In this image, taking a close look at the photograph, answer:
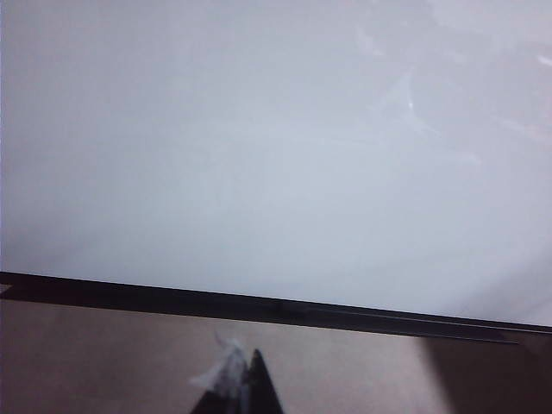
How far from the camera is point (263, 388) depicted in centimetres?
8.2

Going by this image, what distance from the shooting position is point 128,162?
1.238ft

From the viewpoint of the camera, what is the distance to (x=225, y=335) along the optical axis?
16.31 inches

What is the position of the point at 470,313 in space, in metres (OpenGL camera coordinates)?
(0.246, -0.139, -0.518)

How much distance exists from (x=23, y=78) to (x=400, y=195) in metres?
0.37

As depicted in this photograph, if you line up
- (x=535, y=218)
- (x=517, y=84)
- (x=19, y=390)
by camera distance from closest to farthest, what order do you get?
(x=19, y=390), (x=517, y=84), (x=535, y=218)

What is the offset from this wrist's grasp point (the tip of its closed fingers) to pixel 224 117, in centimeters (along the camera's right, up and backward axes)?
(-4.5, 12.2, -27.0)

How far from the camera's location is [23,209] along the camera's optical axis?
15.34 inches

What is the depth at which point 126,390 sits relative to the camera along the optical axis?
1.108 ft

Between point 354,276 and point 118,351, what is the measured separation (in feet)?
0.87

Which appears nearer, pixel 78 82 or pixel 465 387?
pixel 78 82

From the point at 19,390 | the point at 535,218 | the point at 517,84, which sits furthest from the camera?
the point at 535,218

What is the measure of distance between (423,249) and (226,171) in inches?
9.79

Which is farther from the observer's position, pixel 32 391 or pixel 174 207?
pixel 174 207

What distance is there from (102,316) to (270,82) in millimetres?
290

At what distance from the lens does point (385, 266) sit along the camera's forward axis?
18.40 inches

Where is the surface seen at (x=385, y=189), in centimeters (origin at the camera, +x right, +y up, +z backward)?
(11.0, 2.0, -42.0)

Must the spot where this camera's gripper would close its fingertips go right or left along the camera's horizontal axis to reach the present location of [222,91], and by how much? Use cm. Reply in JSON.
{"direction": "left", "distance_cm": 4.5}

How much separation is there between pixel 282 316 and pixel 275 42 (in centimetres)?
29.4

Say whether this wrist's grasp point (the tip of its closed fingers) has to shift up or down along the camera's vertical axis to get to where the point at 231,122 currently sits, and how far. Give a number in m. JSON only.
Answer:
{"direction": "up", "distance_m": 0.118}

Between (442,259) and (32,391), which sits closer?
(32,391)

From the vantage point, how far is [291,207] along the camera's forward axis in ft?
1.36

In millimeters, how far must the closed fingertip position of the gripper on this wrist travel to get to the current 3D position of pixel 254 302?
381

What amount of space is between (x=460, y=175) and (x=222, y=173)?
25.3cm

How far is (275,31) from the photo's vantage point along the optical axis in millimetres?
338

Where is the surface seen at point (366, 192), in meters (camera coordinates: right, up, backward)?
(0.090, 0.016, -0.419)

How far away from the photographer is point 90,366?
1.155ft
